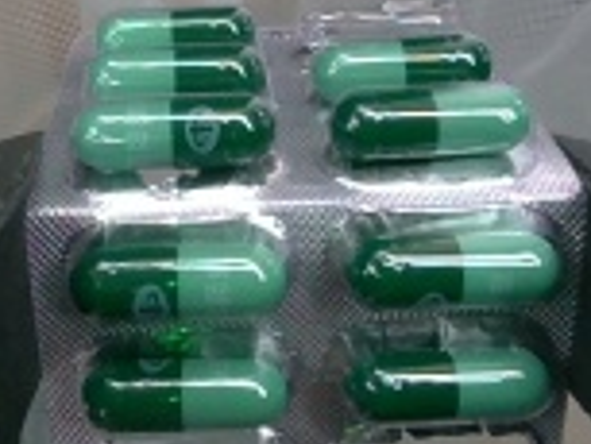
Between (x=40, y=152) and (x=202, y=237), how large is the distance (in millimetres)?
22

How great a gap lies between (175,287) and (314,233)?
0.049 feet

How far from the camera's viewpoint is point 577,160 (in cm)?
9.5

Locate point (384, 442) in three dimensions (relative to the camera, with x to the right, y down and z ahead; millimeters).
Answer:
(9, 23, 93)

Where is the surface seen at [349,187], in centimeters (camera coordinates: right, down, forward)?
(0.5, -0.4, 8.7)

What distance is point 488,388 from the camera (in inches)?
3.51

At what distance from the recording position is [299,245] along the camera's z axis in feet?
0.28

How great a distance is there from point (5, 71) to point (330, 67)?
15.8 centimetres

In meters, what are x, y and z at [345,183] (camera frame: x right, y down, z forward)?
(0.005, -0.004, 0.088)

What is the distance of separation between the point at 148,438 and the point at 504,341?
3.9 cm

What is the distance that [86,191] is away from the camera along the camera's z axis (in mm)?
85

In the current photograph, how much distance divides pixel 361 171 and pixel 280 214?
11mm

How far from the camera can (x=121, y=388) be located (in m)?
0.08

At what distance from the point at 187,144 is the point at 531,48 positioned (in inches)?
5.40

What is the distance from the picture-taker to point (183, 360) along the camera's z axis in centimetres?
8.7

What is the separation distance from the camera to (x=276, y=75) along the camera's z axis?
4.30 inches

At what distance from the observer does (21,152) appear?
0.09 meters

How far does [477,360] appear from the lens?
9.0 cm
